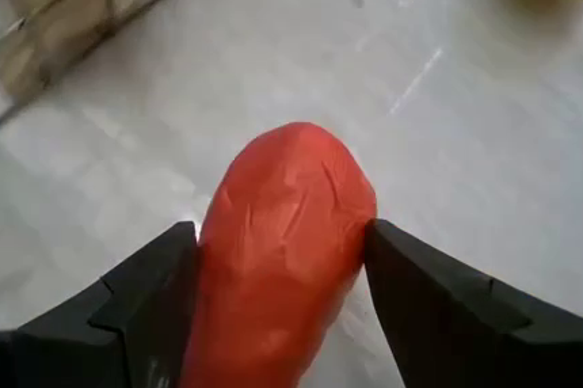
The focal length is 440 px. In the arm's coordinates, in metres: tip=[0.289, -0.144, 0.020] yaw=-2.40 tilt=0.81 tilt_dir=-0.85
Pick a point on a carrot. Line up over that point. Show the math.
Carrot: pixel (282, 247)
Where the gripper would land: (283, 243)
Offset right in the image ≈ -0.001 m
Offset up in the image ≈ -0.004 m
Image right, in the arm's axes = (cos(yaw), sin(yaw)) = (cos(-2.40), sin(-2.40)) = (-0.737, -0.675)
Image up, in the arm's axes = (-sin(yaw), cos(yaw)) = (0.675, -0.737)
Move = offset right × image right + offset up × image up = -0.001 × (-0.737, -0.675) + (-0.004) × (0.675, -0.737) = (-0.002, 0.004) m
New position = tip + move = (0.289, -0.144) + (-0.002, 0.004) = (0.287, -0.140) m
Length of the move = √((-0.002)² + 0.004²) = 0.004 m
Lined up already (within 0.02 m)? 0.004 < 0.02, so yes
